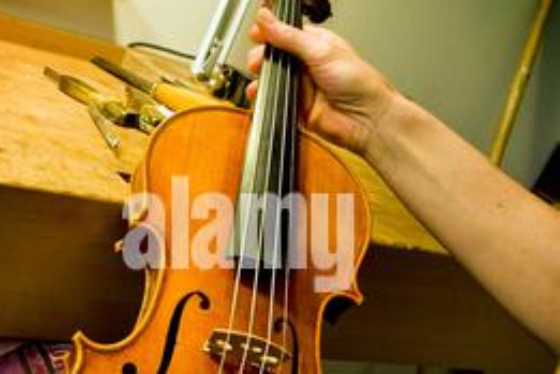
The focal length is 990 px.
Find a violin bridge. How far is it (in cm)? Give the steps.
Pixel: (245, 347)
Endpoints: (207, 340), (288, 357)
Apparent span = √((288 - 207)² + (357 - 340)²) = 83 px
True span ≈ 5.0 cm
Depth = focal length · true span / apparent span = 990 · 5.0 / 83 = 59.6 cm
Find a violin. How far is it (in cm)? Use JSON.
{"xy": [234, 362], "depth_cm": 59.3}
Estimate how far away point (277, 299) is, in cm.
65.2
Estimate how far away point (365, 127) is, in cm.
75.9
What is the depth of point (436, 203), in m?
0.702
